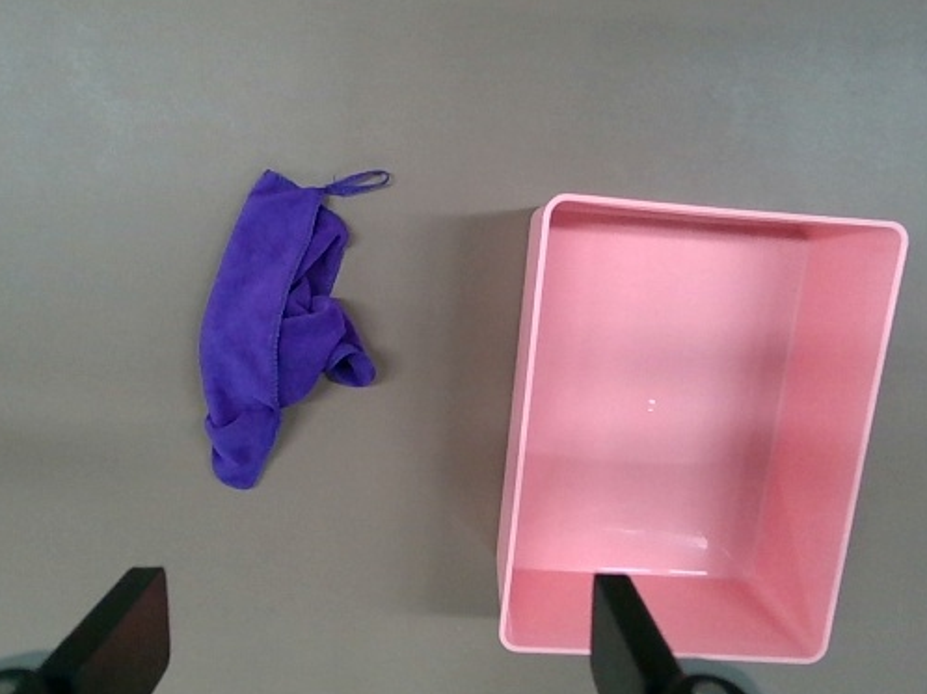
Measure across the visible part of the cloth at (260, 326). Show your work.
Real size ≈ 11.3 cm
Opposite edges: (204, 323), (356, 333)
Size in pixels = √((356 - 204)² + (333 - 323)²) = 152 px
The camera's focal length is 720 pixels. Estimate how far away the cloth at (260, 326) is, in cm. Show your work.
Distance = focal length × real size / size in pixels = 720 × 11.3 / 152 = 53.5 cm
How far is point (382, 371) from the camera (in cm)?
57.3
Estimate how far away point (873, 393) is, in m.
0.48
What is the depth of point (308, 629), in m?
0.61
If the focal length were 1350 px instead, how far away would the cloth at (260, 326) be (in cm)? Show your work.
Distance = focal length × real size / size in pixels = 1350 × 11.3 / 152 = 100.4 cm
